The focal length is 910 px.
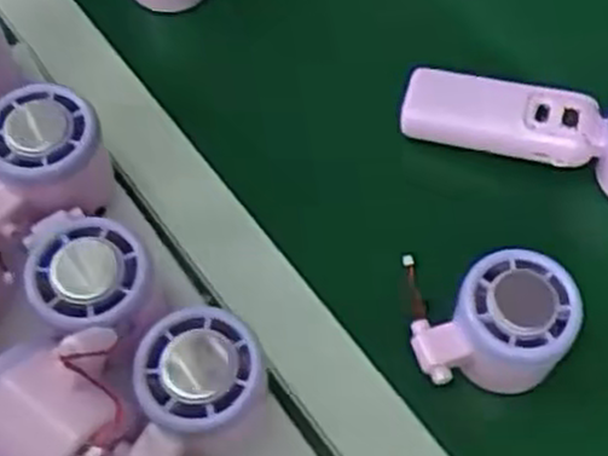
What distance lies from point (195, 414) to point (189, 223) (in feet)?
0.498

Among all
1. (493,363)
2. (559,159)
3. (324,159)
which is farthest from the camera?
(324,159)

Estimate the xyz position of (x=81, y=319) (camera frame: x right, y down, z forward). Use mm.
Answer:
(-97, 40, 401)

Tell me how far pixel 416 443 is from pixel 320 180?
28.8cm

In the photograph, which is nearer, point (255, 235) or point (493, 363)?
point (493, 363)

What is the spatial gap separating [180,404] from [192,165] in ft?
0.557

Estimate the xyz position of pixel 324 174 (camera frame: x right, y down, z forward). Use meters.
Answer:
(0.016, -0.041, 0.694)

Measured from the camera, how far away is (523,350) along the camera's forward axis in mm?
413

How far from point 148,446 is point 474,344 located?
0.508 ft

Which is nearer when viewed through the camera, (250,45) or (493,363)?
(493,363)

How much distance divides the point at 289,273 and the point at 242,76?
9.89 inches

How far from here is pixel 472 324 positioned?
42.4 centimetres

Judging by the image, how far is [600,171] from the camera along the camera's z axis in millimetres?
502

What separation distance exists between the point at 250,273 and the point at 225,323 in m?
0.102

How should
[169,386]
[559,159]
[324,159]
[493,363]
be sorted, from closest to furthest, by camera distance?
[169,386] → [493,363] → [559,159] → [324,159]

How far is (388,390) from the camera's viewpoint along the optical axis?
0.461 meters

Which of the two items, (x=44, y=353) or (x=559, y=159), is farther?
(x=559, y=159)

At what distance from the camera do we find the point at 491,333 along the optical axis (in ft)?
1.373

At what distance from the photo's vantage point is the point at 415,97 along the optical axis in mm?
508

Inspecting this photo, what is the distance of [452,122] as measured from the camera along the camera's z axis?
50.2cm

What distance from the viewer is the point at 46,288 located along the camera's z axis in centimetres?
41.5

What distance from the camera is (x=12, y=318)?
443 millimetres

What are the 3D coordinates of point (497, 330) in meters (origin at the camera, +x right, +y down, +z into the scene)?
(0.089, 0.047, 0.418)
